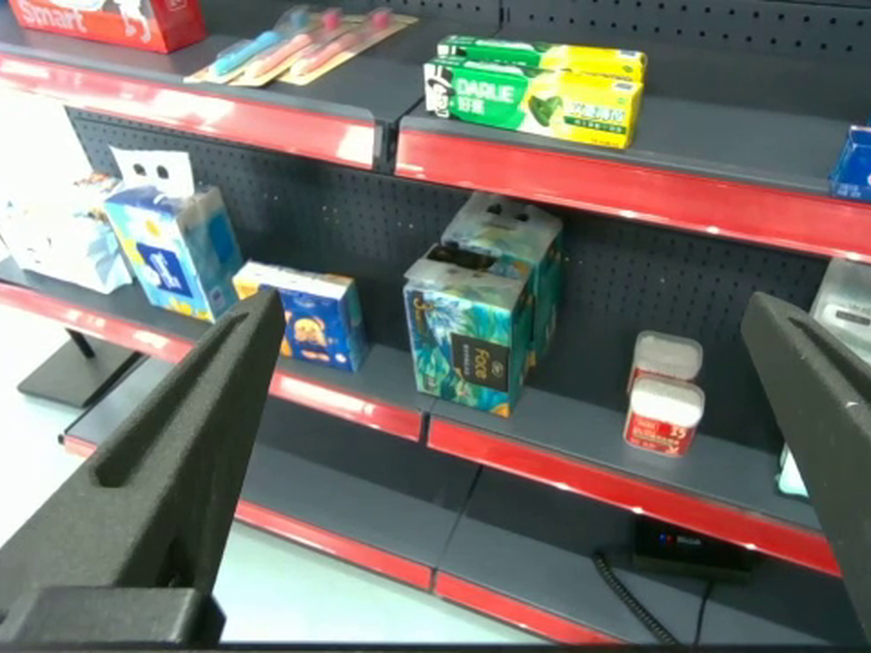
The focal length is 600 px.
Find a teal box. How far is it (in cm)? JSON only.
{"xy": [173, 229], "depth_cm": 76.5}
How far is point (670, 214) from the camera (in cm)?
45.6
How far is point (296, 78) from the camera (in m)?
0.569
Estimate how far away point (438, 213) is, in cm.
87.1
